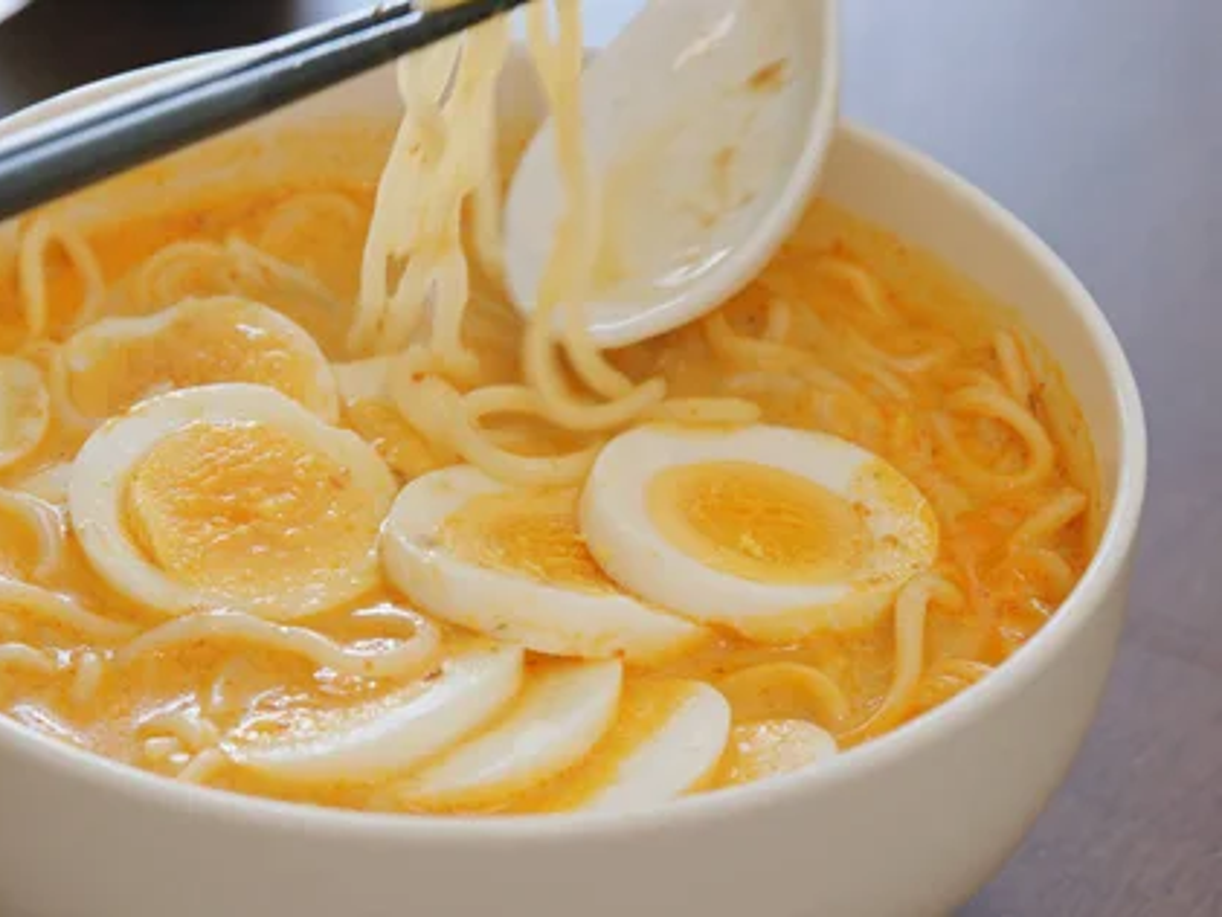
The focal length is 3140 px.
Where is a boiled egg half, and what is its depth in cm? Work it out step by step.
Position in the image: (756, 526)
Endpoints: (581, 503), (936, 552)
Size in pixels = sqrt((936 - 581)^2 + (552 - 503)^2) = 358 px
Real size: about 5.5 cm
Depth = focal length * real size / size in pixels = 3140 * 5.5 / 358 = 48.2 cm
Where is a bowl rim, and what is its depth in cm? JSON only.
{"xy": [471, 828], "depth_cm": 37.6}
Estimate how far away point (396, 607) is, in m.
0.470
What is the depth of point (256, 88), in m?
0.430
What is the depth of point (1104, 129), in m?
0.644
